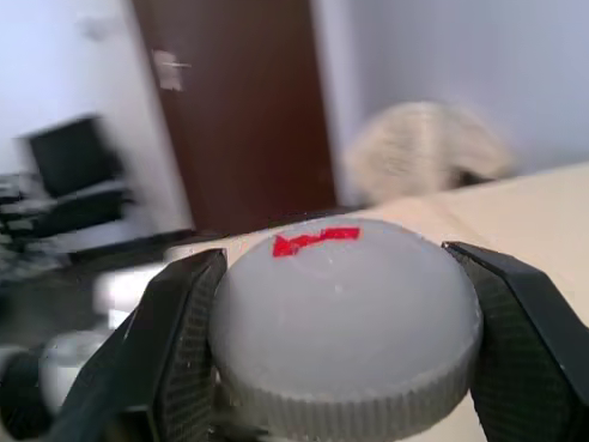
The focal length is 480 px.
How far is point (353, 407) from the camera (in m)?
0.068
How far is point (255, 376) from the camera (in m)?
0.074
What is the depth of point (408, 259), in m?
0.086
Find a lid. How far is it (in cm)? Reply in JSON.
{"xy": [344, 331], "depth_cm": 7.4}
